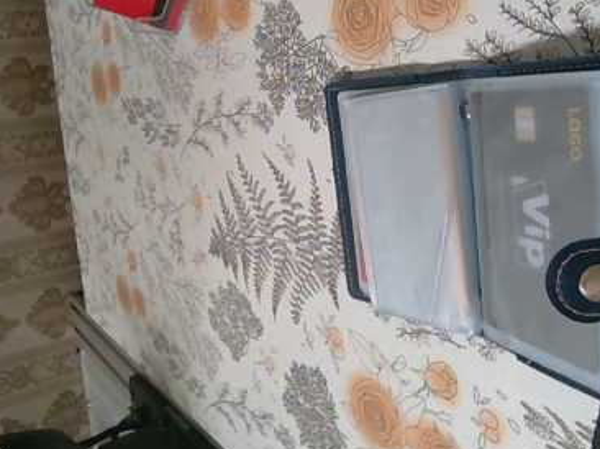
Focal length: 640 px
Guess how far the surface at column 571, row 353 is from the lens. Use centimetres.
20.6 cm
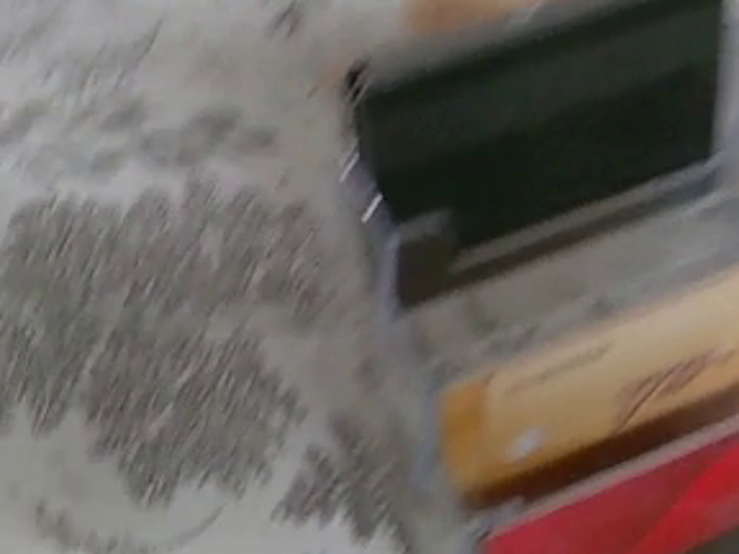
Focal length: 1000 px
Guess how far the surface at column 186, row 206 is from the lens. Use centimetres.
31.4 cm
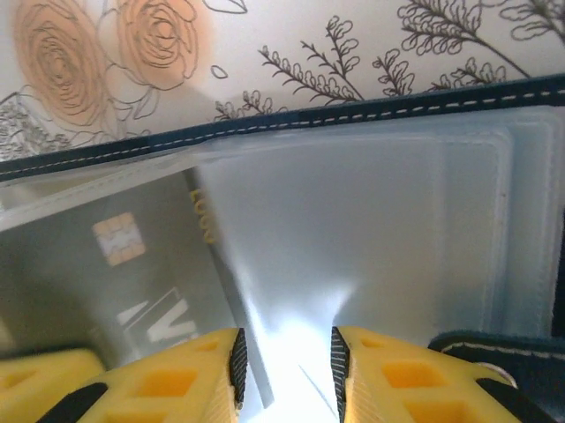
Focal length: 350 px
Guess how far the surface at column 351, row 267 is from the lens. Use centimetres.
8.6 cm
